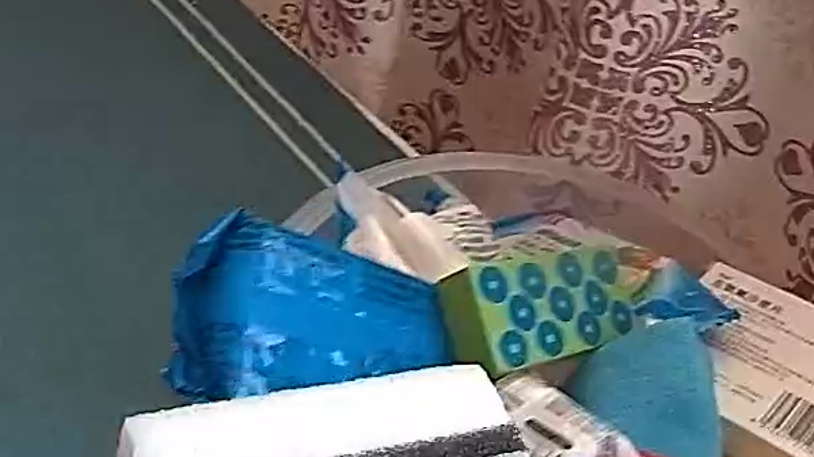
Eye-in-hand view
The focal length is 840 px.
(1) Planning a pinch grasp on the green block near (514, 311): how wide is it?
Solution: In reality, the green block near (514, 311) is 31 mm wide.
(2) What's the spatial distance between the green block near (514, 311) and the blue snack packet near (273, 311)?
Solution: The straight-line distance between the green block near (514, 311) and the blue snack packet near (273, 311) is 65 mm.
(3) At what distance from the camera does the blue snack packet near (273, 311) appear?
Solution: Seen from the camera, the blue snack packet near (273, 311) lies at a depth of 196 mm.
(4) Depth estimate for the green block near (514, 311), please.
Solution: The green block near (514, 311) has a depth from the camera of 215 mm.
